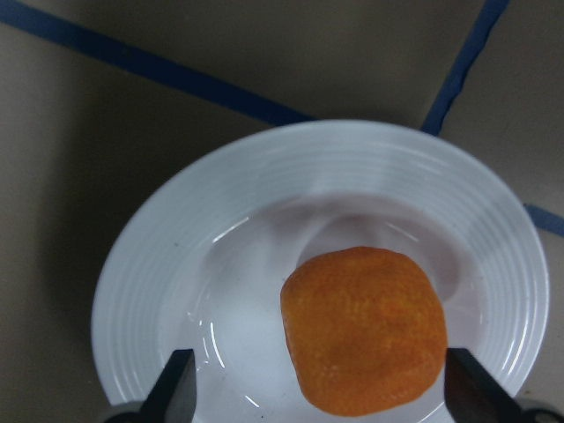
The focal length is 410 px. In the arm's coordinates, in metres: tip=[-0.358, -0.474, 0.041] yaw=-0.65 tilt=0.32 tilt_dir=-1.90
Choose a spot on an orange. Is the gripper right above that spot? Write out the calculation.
Orange: at (363, 316)
Going straight down, the gripper lands at: (316, 359)
Gap right in the picture ~ 0.012 m
Gap up in the picture ~ 0.032 m
Picture right, in the arm's axes = (cos(yaw), sin(yaw)) = (cos(-0.65), sin(-0.65)) = (0.796, -0.605)
Picture up, in the arm's axes = (-sin(yaw), cos(yaw)) = (0.605, 0.796)
Move = gap right * picture right + gap up * picture up = 0.012 * (0.796, -0.605) + 0.032 * (0.605, 0.796) = (0.029, 0.018) m
Goal = tip + move = (-0.358, -0.474) + (0.029, 0.018) = (-0.329, -0.456) m
Length of the move = sqrt(0.029**2 + 0.018**2) = 0.034 m
Lined up (within 0.02 m)? 0.034 >= 0.02, so no
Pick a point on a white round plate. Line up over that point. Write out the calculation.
White round plate: at (196, 269)
Going straight down, the gripper lands at: (316, 359)
Gap right in the picture ~ -0.047 m
Gap up in the picture ~ 0.023 m
Picture right, in the arm's axes = (cos(yaw), sin(yaw)) = (cos(-0.65), sin(-0.65)) = (0.796, -0.605)
Picture up, in the arm's axes = (-sin(yaw), cos(yaw)) = (0.605, 0.796)
Move = gap right * picture right + gap up * picture up = -0.047 * (0.796, -0.605) + 0.023 * (0.605, 0.796) = (-0.023, 0.047) m
Goal = tip + move = (-0.358, -0.474) + (-0.023, 0.047) = (-0.381, -0.427) m
Length of the move = sqrt((-0.023)**2 + 0.047**2) = 0.052 m
Lined up before the move (within 0.02 m)? 0.052 >= 0.02, so no
